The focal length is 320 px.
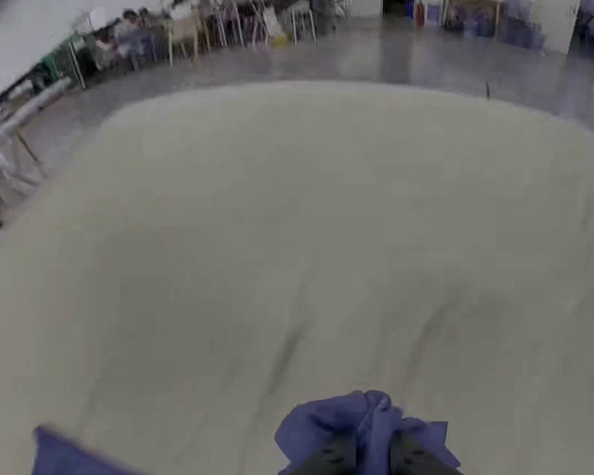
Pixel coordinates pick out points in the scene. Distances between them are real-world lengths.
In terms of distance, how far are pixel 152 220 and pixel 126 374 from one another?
0.279m

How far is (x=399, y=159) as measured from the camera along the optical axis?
53.4cm

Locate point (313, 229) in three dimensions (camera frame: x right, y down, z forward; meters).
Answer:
(0.022, -0.012, 0.437)

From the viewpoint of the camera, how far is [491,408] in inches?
8.91

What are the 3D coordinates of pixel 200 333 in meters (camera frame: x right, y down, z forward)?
(-0.115, 0.105, 0.353)

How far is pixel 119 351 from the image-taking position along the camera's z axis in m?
0.359

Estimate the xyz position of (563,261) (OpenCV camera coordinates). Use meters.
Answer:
(0.354, 0.015, 0.326)

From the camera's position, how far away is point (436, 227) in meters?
0.404

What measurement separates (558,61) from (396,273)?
608.3cm

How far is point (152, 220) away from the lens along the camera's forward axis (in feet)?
1.758

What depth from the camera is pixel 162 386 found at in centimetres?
31.4

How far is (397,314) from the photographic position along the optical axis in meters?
0.320

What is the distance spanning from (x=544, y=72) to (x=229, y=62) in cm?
401.3

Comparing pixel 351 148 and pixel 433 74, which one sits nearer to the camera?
pixel 351 148

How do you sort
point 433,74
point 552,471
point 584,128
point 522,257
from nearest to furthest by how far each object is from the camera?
point 552,471 → point 522,257 → point 584,128 → point 433,74

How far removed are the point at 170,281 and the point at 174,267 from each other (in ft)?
0.076

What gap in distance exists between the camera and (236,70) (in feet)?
10.841

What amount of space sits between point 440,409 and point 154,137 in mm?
906

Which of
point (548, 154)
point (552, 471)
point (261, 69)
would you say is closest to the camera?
point (552, 471)

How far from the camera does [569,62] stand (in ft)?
12.181

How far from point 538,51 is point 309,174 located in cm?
601.7

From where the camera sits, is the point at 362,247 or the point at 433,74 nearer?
the point at 362,247

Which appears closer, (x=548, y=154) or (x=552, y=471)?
(x=552, y=471)
